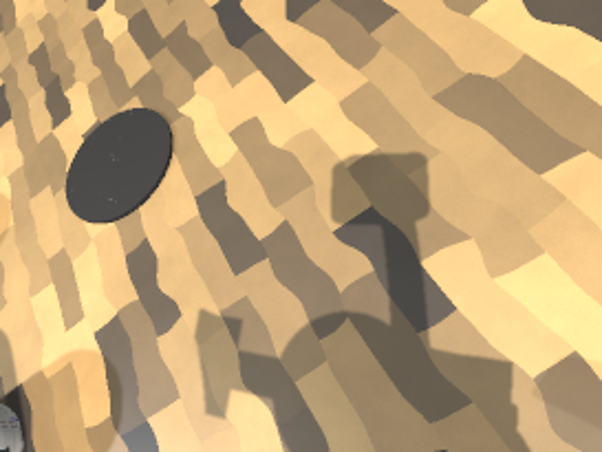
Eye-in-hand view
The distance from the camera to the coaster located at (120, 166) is 35cm.
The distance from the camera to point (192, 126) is 35cm.
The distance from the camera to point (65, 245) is 34cm.
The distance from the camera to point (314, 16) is 35cm.
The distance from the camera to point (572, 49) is 28cm.
